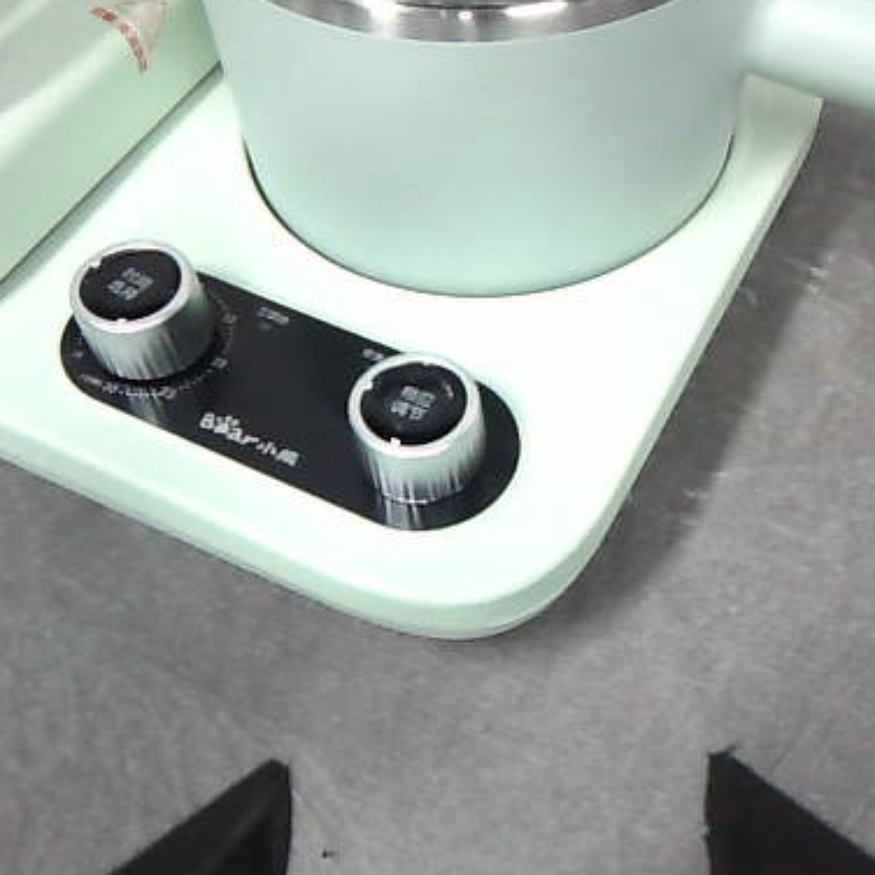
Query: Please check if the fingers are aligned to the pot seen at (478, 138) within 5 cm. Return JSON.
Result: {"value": false}
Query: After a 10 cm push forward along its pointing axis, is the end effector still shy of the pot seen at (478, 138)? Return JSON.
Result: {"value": true}
